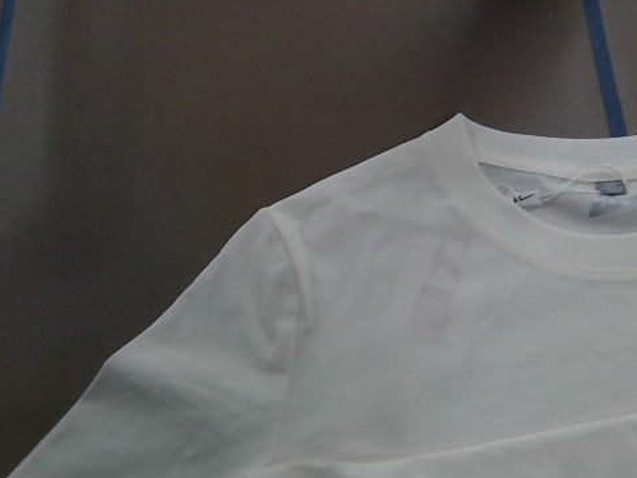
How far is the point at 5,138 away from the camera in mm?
408

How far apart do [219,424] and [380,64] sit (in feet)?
0.789

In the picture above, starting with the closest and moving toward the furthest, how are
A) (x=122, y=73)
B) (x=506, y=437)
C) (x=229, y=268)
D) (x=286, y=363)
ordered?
(x=506, y=437) → (x=286, y=363) → (x=229, y=268) → (x=122, y=73)

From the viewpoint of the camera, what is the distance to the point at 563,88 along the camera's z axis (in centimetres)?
37.5

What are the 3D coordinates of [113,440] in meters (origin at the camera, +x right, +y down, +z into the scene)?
(-0.110, 0.108, 0.334)

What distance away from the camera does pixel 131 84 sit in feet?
1.347

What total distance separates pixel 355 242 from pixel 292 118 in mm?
94

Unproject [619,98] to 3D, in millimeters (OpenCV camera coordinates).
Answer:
(185, -87, 369)

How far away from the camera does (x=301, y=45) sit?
0.407 m

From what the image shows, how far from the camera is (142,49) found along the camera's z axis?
0.419 metres

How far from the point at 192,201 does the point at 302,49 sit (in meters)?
0.125

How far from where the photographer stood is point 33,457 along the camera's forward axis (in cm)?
33.6

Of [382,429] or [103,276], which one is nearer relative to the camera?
[382,429]

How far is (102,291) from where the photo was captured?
1.196ft

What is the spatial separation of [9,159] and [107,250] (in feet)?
0.318

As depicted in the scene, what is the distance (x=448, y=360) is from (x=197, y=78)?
24.0cm

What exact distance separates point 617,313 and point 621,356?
0.93 inches

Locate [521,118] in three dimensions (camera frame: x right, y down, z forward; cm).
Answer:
(12.5, -7.4, 37.1)

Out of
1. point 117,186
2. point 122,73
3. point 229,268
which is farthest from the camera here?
point 122,73

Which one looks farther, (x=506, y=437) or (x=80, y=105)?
(x=80, y=105)

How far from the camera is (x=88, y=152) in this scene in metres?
0.397

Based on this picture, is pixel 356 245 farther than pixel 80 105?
No

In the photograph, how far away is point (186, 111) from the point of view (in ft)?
1.309
